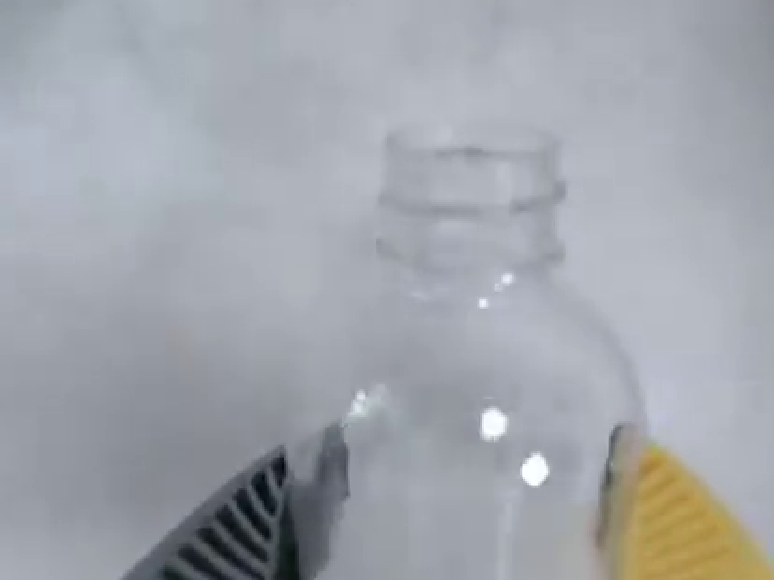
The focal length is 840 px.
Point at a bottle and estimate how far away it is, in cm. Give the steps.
Pixel: (494, 440)
Edge pixels: (343, 437), (604, 477)
Size in the image = √((604 − 343)² + (477 − 437)²) = 264 px
True size ≈ 4.4 cm
Depth = focal length × true size ÷ size in the image = 840 × 4.4 ÷ 264 = 14.0 cm
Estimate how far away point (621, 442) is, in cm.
14.3
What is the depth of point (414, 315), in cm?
13.6
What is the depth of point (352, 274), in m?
0.13
